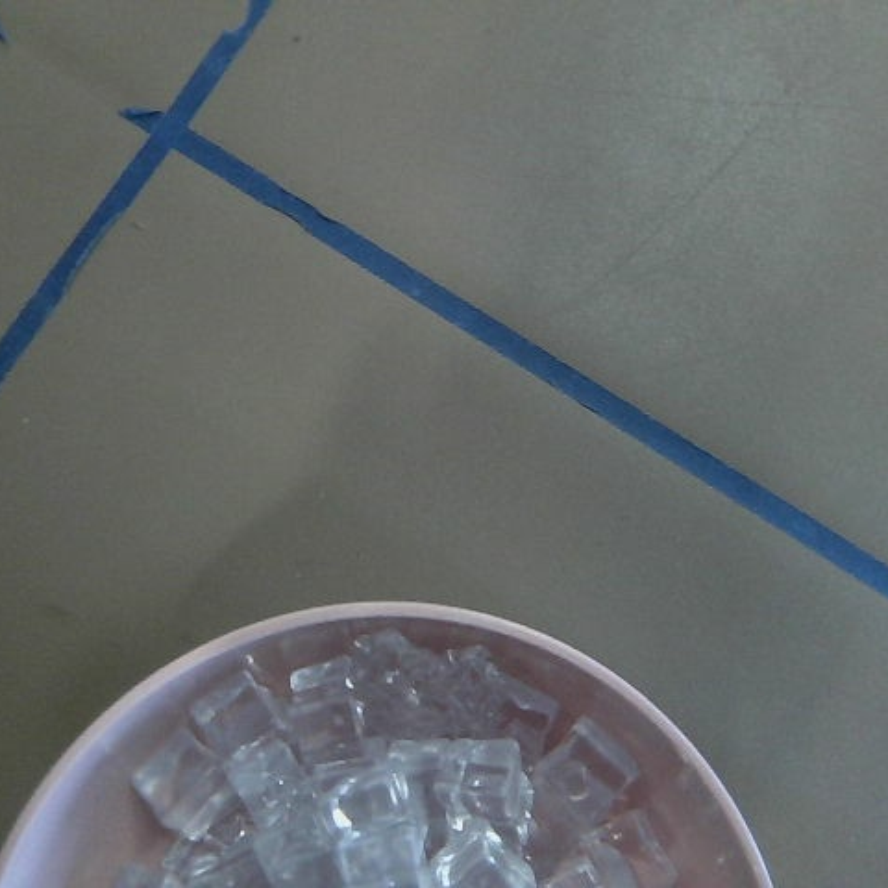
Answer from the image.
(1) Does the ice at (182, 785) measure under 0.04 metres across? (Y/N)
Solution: Y
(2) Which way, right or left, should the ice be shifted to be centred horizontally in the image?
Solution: right
